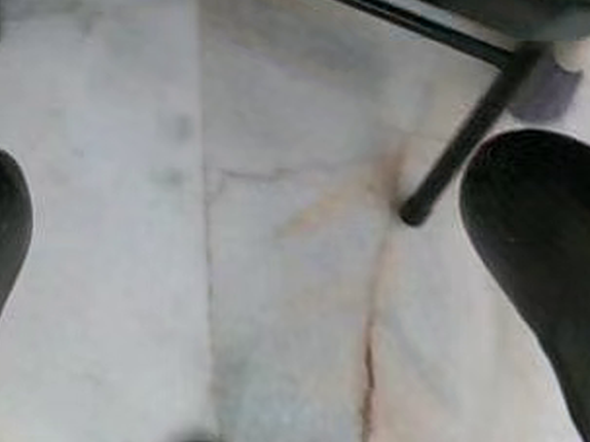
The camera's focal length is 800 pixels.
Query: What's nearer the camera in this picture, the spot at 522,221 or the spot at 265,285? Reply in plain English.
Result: The spot at 522,221 is in front.
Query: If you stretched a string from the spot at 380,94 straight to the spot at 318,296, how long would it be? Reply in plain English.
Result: Somewhere around 0.193m.
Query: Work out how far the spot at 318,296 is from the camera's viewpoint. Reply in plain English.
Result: Around 0.705m.
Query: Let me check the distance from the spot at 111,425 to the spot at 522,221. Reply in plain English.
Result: roughly 0.628m
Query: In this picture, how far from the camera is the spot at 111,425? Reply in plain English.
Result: That's 0.670m.
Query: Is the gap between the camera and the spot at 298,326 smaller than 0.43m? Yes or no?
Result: No
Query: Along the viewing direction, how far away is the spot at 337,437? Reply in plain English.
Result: That's 0.694m.
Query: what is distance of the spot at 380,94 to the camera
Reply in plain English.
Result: Estimated at 0.732m.
